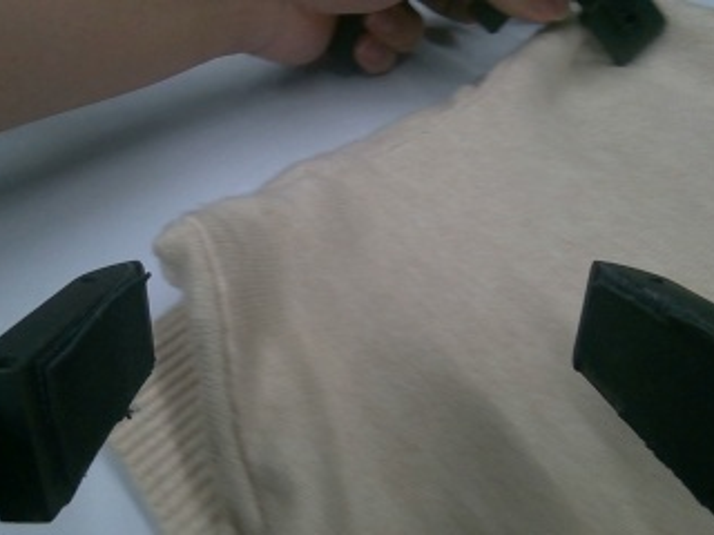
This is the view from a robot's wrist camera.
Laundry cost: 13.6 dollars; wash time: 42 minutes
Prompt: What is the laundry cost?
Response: 13.6 dollars

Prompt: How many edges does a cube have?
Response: 12

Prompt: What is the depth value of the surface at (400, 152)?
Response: about 18.6 cm

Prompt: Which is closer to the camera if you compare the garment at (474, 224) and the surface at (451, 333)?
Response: the surface at (451, 333)

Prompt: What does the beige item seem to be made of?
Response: Soft knit fabric

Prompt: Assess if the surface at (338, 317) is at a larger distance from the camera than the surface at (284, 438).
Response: yes

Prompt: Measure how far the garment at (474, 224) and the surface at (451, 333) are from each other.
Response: about 4.5 cm

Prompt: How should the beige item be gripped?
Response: Pinch it gently at an edge or fold so it doesn't slip or stretch.

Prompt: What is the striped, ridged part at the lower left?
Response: A ribbed fabric band

